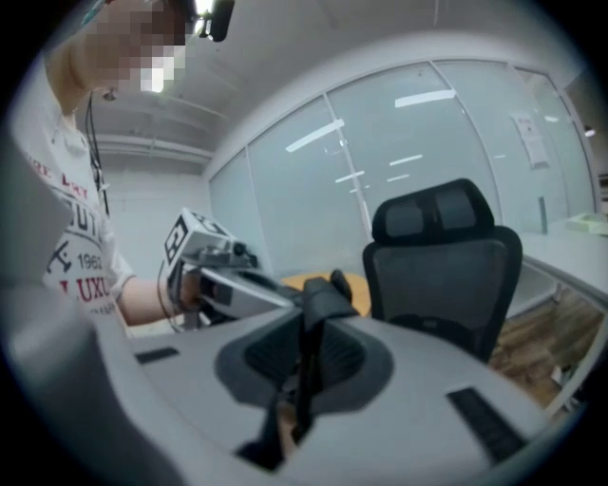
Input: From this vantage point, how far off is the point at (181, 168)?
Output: It's 181 cm away.
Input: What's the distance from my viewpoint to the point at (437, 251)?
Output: I'd estimate 35 cm.
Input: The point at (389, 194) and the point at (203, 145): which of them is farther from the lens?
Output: The point at (203, 145), it's more distant.
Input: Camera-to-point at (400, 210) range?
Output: The point at (400, 210) sits about 41 cm away.
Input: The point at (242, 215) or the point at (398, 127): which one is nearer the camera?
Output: That's the point at (398, 127).
